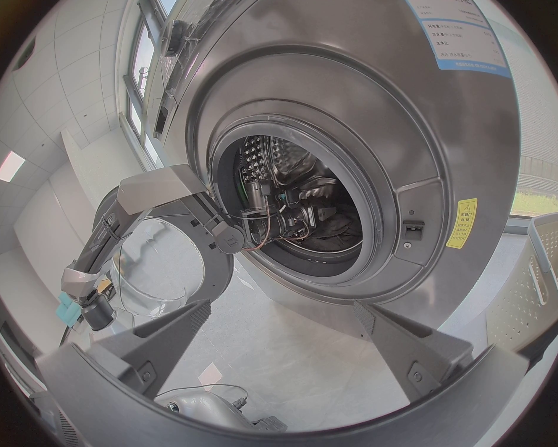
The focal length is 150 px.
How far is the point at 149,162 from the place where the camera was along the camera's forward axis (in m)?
2.58

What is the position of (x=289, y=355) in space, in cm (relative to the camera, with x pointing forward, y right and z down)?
(43.9, 3.6, 46.6)

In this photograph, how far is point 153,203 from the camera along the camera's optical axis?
207 millimetres

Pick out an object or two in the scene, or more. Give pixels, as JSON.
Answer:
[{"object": "glass door", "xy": [160, 262]}]

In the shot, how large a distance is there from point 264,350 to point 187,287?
37.3 centimetres

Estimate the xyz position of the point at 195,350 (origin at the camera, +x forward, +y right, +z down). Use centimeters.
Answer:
(55.7, -40.7, 61.8)

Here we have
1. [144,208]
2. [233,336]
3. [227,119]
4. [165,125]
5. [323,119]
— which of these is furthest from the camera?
[233,336]

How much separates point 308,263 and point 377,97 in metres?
0.34

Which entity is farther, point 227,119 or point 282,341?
point 282,341

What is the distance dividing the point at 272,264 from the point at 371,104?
1.193 feet

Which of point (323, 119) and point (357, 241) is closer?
point (323, 119)

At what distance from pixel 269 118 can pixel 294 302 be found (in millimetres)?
505

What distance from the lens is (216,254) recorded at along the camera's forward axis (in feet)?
1.30

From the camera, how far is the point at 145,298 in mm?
359

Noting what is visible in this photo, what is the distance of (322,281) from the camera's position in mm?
293

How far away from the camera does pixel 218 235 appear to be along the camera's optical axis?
268 mm

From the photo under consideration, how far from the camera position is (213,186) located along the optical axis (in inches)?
12.04

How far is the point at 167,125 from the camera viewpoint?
0.25 m
